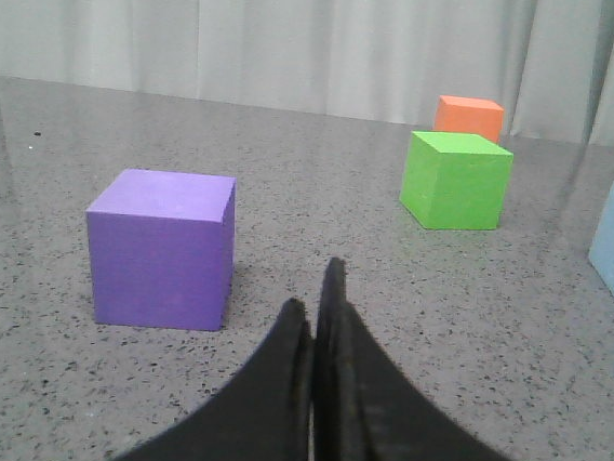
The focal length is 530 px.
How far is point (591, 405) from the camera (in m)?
0.241
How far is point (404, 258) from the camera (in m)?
0.357
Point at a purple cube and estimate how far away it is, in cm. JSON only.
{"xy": [161, 226], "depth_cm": 23.8}
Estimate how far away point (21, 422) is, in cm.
19.9
